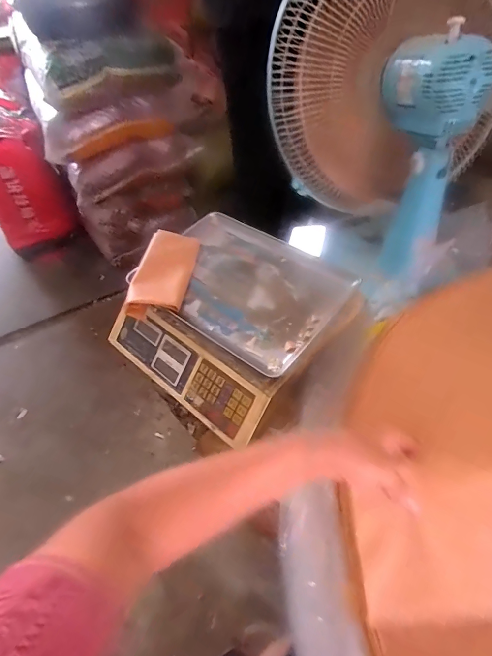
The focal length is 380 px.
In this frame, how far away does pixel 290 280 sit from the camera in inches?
24.74

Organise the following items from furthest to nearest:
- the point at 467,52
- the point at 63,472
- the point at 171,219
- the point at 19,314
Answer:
the point at 19,314
the point at 171,219
the point at 63,472
the point at 467,52

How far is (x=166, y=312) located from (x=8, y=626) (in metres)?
0.464

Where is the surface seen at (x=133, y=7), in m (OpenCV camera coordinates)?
(-0.362, -1.034, 1.227)

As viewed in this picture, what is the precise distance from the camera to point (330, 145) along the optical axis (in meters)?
0.704

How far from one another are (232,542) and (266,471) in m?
0.596

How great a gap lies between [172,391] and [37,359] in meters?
0.871

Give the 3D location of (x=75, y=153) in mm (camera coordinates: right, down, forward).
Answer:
(-536, -549, 1194)

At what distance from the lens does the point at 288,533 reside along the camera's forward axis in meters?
0.456

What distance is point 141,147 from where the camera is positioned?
1.295 meters

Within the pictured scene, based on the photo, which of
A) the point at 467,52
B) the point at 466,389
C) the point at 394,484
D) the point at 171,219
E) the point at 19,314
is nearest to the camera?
the point at 394,484

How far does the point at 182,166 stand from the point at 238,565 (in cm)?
126.1

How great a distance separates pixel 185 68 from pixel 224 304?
0.995 metres

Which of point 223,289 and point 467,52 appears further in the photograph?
point 223,289

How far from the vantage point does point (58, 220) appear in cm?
165.3

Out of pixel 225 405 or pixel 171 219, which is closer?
pixel 225 405

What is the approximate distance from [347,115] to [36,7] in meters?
0.993

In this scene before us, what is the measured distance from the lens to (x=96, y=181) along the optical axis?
1.297 meters

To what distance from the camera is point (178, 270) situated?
0.653 metres

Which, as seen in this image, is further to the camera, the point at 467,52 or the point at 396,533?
the point at 467,52

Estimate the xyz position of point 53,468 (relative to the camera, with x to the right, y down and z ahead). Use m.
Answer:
(-0.532, 0.389, 1.053)

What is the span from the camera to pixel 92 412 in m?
1.151

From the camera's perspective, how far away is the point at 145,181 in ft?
4.478
